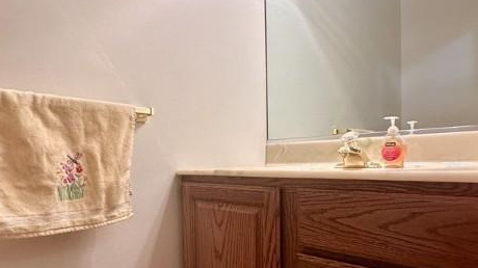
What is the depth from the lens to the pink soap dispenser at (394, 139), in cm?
101.5
